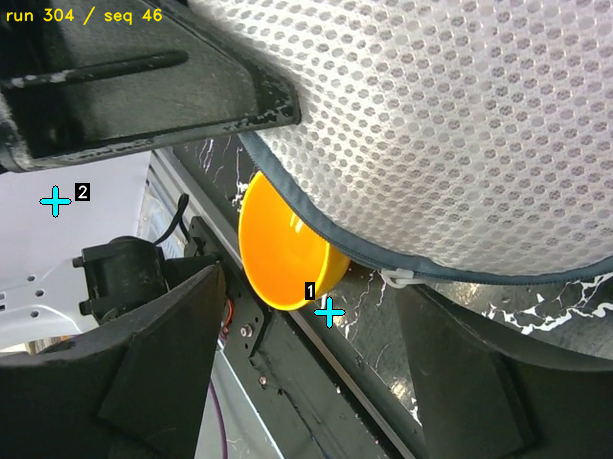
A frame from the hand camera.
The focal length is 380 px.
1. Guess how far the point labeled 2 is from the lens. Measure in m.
It's roughly 0.595 m from the lens.
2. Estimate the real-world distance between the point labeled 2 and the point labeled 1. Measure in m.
Roughly 0.518 m in a straight line.
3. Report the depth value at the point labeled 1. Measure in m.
The camera is 0.328 m from the point labeled 1.
